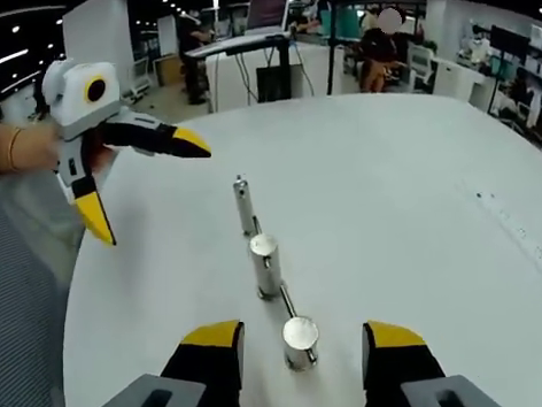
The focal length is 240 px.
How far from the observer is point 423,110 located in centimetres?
54.3

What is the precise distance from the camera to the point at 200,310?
0.194m

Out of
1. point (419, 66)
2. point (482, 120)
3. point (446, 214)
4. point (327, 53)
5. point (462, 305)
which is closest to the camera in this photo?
point (462, 305)

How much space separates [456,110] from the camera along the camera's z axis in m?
0.579

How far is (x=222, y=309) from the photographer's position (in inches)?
7.66

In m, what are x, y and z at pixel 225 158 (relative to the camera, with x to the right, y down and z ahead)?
(-0.074, -0.074, 0.388)

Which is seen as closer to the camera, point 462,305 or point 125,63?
point 462,305

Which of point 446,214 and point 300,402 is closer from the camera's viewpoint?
point 300,402

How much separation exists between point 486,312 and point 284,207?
0.256 m

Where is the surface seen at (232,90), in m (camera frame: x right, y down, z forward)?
(-0.351, -0.995, 1.963)

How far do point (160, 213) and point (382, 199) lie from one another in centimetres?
28.9

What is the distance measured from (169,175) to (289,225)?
0.226 meters

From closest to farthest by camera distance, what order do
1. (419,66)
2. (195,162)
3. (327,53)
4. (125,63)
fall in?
(195,162) → (327,53) → (419,66) → (125,63)

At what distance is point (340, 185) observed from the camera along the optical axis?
310mm

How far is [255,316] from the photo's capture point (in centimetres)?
18.8

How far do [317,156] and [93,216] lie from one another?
31.1 centimetres

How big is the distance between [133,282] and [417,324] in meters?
0.278

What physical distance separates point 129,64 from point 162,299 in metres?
4.269

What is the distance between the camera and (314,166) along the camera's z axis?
34.9 cm

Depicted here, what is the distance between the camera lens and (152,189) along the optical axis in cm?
34.7

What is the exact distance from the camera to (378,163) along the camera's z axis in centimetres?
34.5

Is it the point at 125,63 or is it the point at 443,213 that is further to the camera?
the point at 125,63

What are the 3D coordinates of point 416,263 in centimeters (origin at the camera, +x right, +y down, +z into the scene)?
(14.4, 5.9, 20.6)
